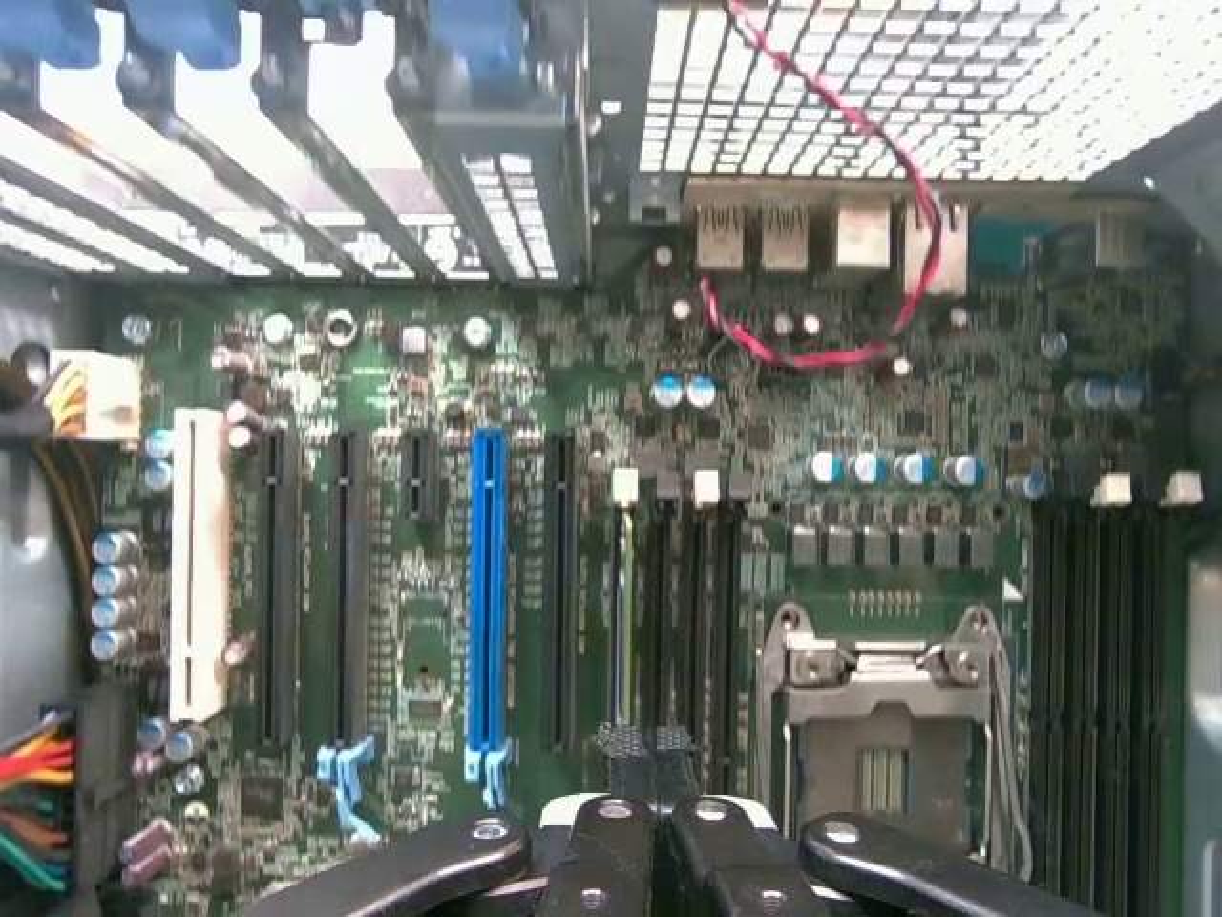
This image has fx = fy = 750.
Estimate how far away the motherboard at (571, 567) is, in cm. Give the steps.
Real size: about 30.6 cm
Edge pixels: (139, 585), (1173, 544)
Size in the image = sqrt((1173 - 139)^2 + (585 - 544)^2) = 1035 px
Depth = focal length * real size / size in the image = 750 * 30.6 / 1035 = 22.2 cm
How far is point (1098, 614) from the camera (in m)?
0.219
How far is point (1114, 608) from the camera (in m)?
0.219
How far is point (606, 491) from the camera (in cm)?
22.1
